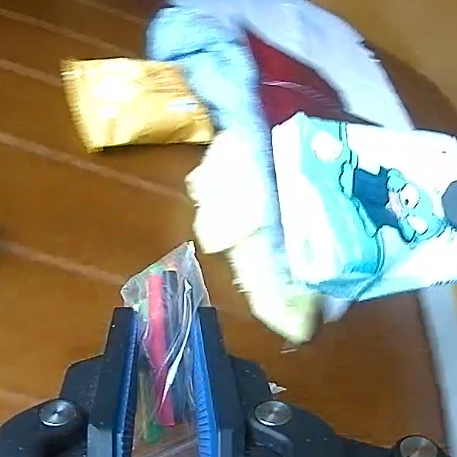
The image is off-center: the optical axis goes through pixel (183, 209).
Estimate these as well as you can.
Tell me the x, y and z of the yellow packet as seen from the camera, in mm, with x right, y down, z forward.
[-20, -53, 254]
